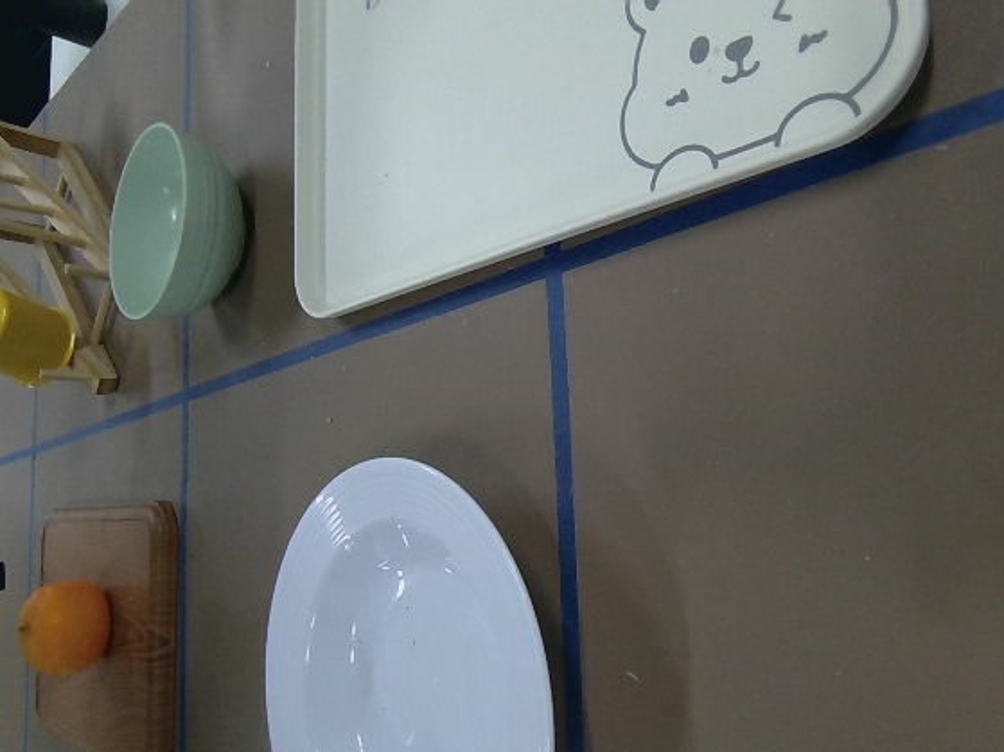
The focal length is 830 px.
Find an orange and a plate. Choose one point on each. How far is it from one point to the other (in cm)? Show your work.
Orange: at (65, 618), depth ≈ 66.4 cm
Plate: at (413, 718), depth ≈ 41.4 cm
Gap across the image ≈ 32.9 cm
Depth gap = 66.4 - 41.4 = 25.0 cm
Total distance = √(gap across the image² + depth gap²) = √(32.9² + 25.0²) = 41.3 cm
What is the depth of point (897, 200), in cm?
26.8
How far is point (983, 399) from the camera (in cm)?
24.7
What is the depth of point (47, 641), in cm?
65.7
